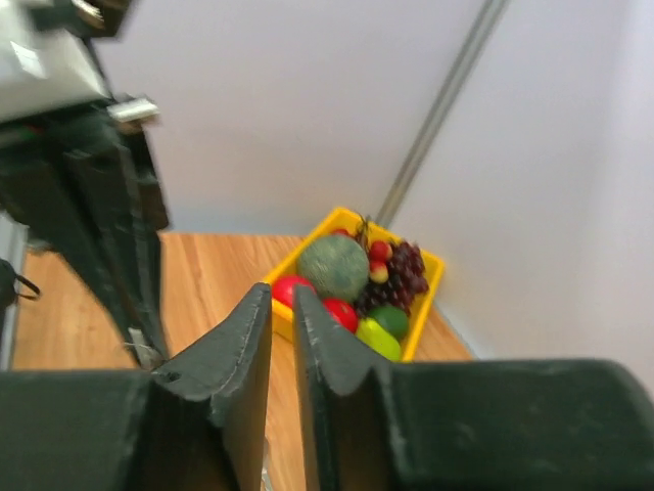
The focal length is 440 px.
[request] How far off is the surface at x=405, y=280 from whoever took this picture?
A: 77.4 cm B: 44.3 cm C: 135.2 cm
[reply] A
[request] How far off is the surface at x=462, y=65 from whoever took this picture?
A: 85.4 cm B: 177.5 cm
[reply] A
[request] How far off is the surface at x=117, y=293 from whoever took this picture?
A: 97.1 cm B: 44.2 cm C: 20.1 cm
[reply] C
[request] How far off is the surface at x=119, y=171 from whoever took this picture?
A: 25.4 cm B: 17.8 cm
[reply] B
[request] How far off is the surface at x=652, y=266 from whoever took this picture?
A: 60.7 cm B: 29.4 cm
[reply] A
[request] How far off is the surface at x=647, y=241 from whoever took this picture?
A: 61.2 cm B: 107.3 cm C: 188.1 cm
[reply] A
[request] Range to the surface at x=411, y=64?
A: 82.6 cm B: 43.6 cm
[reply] A
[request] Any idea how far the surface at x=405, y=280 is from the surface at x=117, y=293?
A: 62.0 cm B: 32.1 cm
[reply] A
